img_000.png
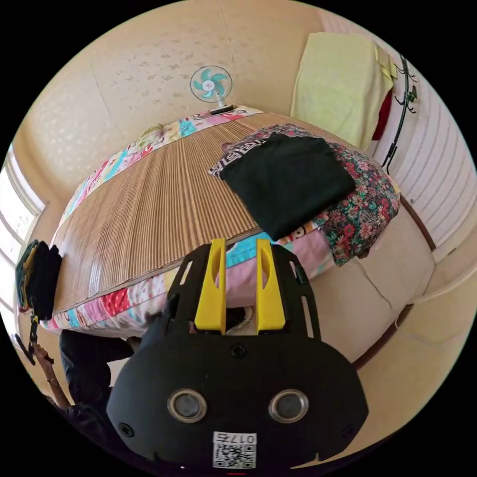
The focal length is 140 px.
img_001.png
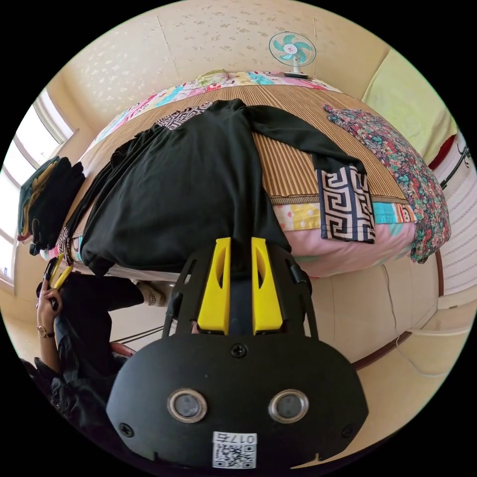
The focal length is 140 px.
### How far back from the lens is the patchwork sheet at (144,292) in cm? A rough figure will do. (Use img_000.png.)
28 centimetres

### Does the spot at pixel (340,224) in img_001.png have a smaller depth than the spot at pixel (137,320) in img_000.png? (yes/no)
Yes

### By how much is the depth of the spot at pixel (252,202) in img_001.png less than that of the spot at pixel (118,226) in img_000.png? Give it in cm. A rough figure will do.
21 centimetres

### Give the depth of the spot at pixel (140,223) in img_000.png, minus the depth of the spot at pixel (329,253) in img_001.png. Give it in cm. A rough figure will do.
17 centimetres

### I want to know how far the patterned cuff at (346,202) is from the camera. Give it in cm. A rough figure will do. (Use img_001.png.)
20 centimetres

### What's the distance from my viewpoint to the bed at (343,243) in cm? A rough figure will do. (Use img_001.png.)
21 centimetres

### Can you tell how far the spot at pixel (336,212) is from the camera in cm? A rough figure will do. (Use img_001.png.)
20 centimetres

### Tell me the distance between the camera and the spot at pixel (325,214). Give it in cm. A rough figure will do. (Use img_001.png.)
20 centimetres

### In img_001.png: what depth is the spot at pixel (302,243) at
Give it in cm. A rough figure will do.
22 centimetres

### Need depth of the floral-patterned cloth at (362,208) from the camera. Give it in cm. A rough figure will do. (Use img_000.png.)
24 centimetres

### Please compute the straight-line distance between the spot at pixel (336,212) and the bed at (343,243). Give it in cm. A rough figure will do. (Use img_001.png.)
6 centimetres

